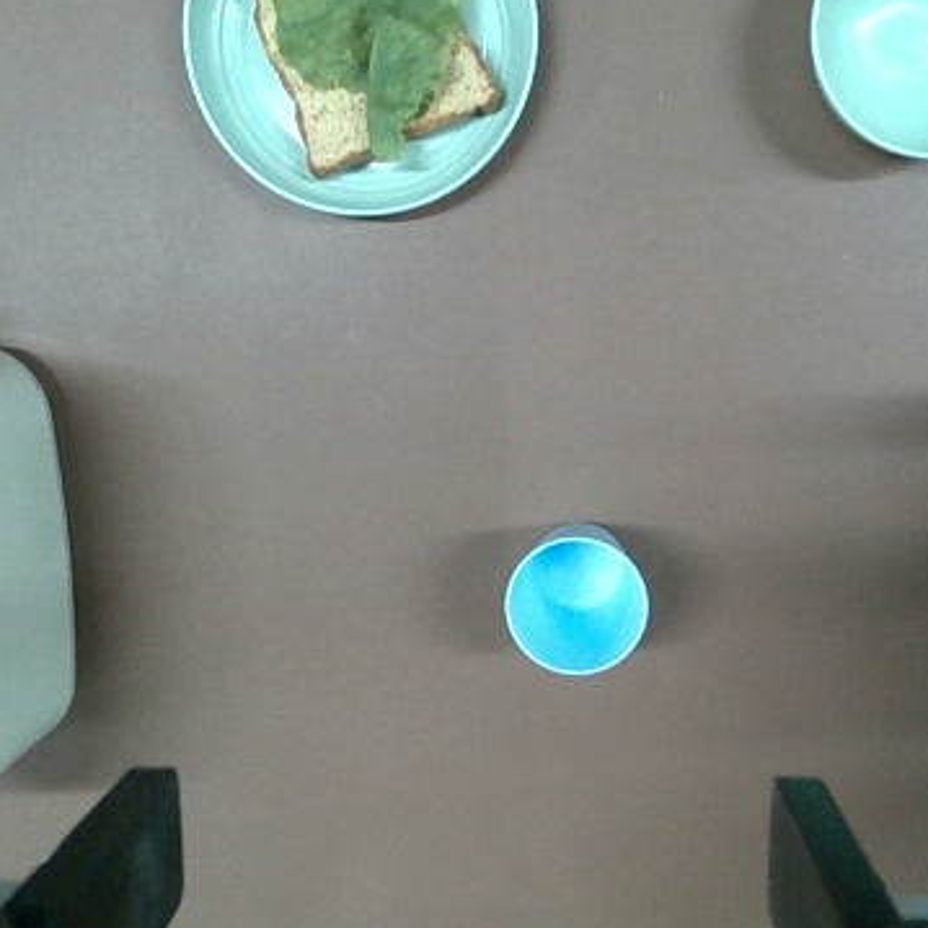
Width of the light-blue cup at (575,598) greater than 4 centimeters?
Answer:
Yes.
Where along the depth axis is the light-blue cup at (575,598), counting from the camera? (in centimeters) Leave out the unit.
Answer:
61.3
